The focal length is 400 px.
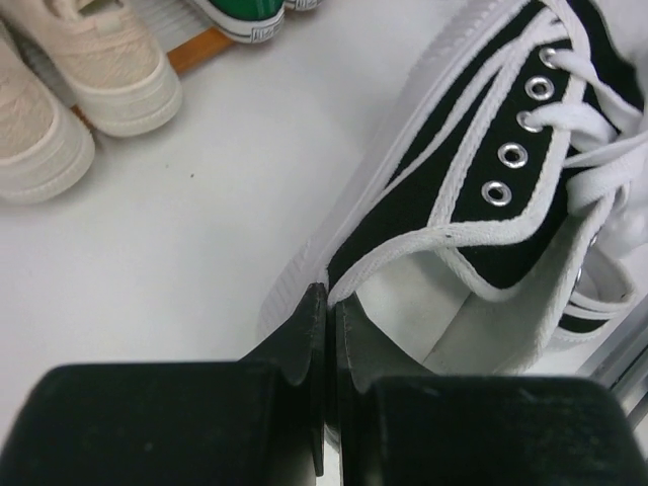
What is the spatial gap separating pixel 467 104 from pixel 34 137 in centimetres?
27.5

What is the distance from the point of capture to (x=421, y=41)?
43.4 cm

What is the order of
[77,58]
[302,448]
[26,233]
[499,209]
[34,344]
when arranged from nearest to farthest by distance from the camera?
1. [302,448]
2. [499,209]
3. [77,58]
4. [34,344]
5. [26,233]

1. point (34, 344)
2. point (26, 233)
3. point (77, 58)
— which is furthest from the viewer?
point (26, 233)

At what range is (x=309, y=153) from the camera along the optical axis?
0.369 m

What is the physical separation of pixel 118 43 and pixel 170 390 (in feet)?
1.011

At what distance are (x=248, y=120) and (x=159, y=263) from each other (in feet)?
0.508

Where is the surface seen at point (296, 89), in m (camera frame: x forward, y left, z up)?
(0.391, 0.033, 0.153)

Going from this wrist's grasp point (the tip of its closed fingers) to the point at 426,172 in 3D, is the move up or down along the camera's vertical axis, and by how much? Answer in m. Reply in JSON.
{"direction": "up", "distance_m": 0.042}

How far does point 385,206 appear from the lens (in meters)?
0.128

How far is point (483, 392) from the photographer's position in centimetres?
3.2

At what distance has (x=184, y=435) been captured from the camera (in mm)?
30

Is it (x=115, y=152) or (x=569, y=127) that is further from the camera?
(x=115, y=152)

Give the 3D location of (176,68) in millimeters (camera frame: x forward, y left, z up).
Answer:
(359, 139, 160)

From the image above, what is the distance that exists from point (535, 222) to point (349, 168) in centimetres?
26.6

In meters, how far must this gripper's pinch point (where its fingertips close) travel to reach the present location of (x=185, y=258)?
0.210

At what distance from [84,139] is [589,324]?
15.69 inches

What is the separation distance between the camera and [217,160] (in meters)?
0.355

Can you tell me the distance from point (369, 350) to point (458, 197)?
58 mm

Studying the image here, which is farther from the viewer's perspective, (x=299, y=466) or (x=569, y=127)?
(x=569, y=127)

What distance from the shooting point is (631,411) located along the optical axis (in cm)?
32.8

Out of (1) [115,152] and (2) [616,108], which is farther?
(1) [115,152]

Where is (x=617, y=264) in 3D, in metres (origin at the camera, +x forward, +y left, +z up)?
(0.283, -0.208, -0.015)

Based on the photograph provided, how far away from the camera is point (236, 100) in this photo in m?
0.378

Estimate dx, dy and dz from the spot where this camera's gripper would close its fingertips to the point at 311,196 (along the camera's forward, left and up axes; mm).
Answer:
(206, 17, 61)

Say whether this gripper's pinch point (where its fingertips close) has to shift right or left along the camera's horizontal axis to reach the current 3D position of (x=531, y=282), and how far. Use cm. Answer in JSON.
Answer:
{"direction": "right", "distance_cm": 6.6}

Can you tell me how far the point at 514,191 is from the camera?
0.116 m
